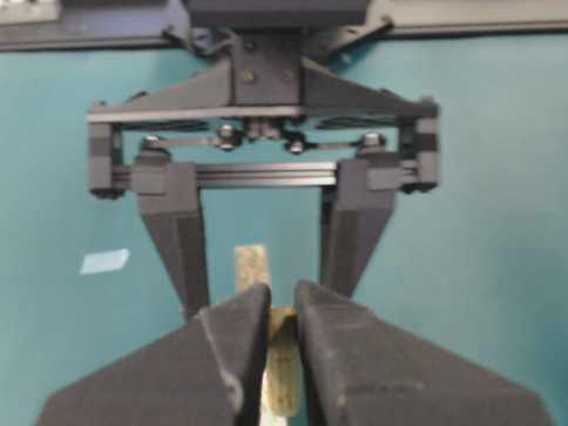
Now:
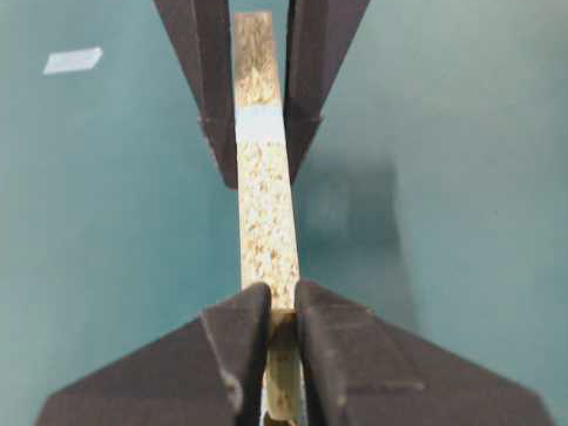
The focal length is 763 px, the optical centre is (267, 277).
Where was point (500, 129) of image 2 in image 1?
[453, 339]
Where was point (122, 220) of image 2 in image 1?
hidden
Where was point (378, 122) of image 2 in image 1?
hidden
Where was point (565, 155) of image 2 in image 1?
[505, 364]
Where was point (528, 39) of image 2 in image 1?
[476, 251]
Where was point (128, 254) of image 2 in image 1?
out of view
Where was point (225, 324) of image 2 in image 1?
on the gripper
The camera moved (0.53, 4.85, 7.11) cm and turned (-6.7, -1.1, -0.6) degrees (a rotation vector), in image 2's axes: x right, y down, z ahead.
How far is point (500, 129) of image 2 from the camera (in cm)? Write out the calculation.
In image 1: (453, 339)
Lens distortion: small
With the camera's turn undone = (453, 339) rotated by (6.7, 1.1, 0.6) degrees = (468, 252)
Shift in y = 252 - 129 = 123 px
Pixels from centre = 252 - 277 = -25 px
Depth = (focal length * move down - pixels from centre * move ahead) / shift = (763 * 4.85 - (-25) * 7.11) / 123 = (3700.55 - (-177.75)) / 123 = 3878.3 / 123 = 31.5 cm
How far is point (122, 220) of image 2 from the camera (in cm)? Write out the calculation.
In image 1: hidden, so can't triangulate
Estimated depth: about 29.7 cm
